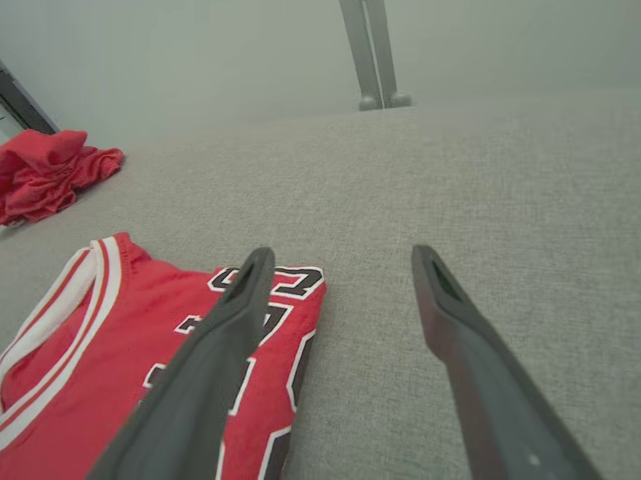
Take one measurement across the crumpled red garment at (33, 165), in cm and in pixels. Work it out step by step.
Actual size: about 10.3 cm
Opposite edges: (18, 134), (56, 213)
Size in the image = sqrt((56 - 18)^2 + (213 - 134)^2) = 88 px
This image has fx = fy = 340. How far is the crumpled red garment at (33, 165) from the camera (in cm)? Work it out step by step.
Depth = focal length * actual size / size in the image = 340 * 10.3 / 88 = 39.8 cm
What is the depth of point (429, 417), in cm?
15.9
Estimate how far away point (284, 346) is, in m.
0.173
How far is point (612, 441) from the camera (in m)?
0.134
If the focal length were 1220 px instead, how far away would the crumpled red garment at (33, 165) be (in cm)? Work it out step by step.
Depth = focal length * actual size / size in the image = 1220 * 10.3 / 88 = 142.8 cm
